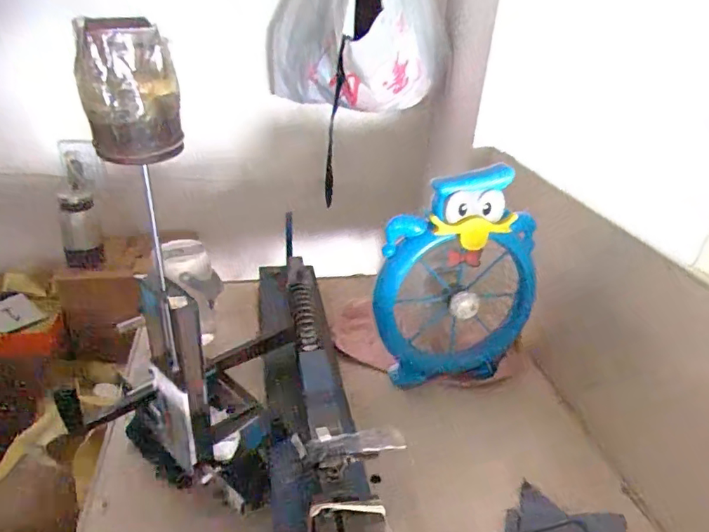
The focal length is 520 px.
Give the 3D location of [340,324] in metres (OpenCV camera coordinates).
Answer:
(-0.024, 0.100, 0.887)

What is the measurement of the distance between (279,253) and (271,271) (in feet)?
2.307

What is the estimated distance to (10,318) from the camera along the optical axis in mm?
1190

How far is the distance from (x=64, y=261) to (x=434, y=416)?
95.5 cm

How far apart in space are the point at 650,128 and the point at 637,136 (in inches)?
1.47

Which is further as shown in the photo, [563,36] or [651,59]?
[651,59]

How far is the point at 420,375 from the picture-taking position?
2.525 ft

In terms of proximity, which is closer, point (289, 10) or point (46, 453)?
point (46, 453)

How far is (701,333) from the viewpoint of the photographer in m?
0.610

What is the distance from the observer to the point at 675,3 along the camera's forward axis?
1125 mm

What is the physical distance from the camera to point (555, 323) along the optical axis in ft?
2.425

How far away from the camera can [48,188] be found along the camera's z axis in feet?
3.723

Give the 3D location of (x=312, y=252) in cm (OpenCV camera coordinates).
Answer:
(-12.7, -4.1, 158.5)

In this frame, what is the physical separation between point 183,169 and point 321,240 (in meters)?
0.444

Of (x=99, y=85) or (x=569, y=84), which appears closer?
(x=99, y=85)

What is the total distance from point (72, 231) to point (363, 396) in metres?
0.818

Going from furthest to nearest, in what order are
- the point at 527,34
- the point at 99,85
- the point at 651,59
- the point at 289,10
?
1. the point at 651,59
2. the point at 289,10
3. the point at 527,34
4. the point at 99,85

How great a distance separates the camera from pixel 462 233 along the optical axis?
0.657 meters

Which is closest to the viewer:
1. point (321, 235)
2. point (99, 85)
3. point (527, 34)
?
point (99, 85)

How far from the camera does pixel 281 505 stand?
56.7cm

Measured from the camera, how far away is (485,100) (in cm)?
95.2

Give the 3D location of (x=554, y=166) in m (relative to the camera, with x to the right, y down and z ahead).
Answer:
(0.467, -0.231, 1.215)

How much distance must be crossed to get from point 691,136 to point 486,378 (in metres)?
0.965
